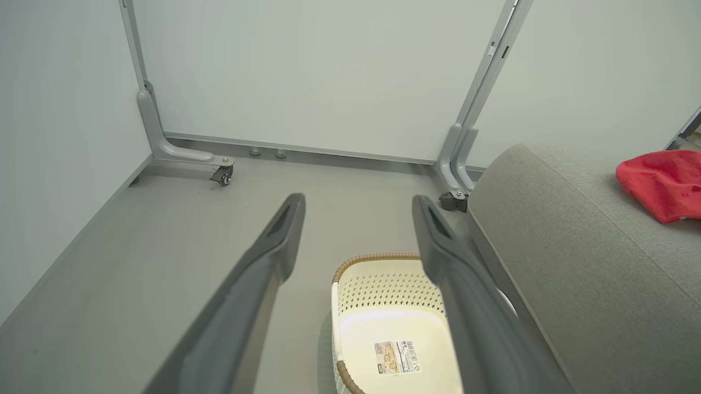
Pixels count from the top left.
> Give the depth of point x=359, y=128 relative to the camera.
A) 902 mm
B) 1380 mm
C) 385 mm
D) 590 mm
A) 902 mm
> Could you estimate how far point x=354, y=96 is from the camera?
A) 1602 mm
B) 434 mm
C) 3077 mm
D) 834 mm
D) 834 mm
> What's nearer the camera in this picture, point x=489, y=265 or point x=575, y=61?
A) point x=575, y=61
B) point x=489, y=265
B) point x=489, y=265
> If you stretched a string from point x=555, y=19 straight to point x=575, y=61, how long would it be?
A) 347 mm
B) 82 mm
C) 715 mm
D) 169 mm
D) 169 mm
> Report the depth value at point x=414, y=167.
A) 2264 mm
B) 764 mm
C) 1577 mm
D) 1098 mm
D) 1098 mm
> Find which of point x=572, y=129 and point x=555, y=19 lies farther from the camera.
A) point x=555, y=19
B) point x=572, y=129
B) point x=572, y=129
